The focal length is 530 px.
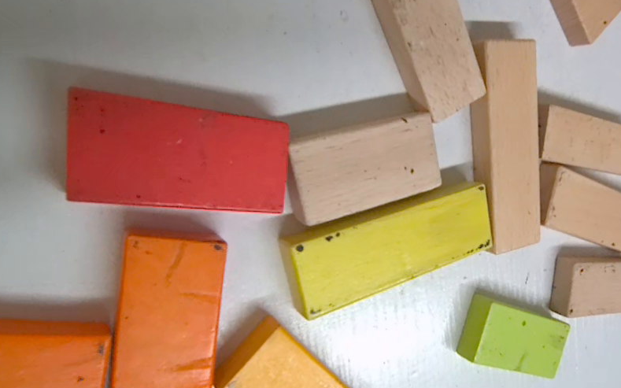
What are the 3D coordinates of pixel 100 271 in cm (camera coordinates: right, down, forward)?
(-6.1, 2.4, 19.2)

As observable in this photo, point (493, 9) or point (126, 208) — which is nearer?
point (126, 208)

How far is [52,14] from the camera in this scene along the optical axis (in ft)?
0.598

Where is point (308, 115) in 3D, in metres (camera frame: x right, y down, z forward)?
(0.002, -0.027, 0.209)

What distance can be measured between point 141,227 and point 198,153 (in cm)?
3.0

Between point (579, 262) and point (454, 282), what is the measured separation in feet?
0.240

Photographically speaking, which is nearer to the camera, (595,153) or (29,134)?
(29,134)

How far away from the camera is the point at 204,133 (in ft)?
0.604

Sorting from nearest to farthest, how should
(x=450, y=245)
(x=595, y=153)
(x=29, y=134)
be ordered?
(x=29, y=134), (x=450, y=245), (x=595, y=153)

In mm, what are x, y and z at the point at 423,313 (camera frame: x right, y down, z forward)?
(51, 51, 234)

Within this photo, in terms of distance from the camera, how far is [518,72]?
224mm

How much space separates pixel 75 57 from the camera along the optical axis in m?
0.185

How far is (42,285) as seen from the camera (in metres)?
0.188

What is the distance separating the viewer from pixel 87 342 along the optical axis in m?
0.179

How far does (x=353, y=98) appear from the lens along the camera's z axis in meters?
0.214

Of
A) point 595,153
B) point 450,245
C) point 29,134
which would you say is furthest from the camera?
point 595,153

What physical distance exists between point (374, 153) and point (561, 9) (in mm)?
123

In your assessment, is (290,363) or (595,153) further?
(595,153)

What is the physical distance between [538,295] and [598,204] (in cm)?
5.6

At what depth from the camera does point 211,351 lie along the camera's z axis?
0.625 feet

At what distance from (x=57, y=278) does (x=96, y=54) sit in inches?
2.51

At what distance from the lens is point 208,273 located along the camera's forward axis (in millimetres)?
188

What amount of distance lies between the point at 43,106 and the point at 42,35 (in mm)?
18
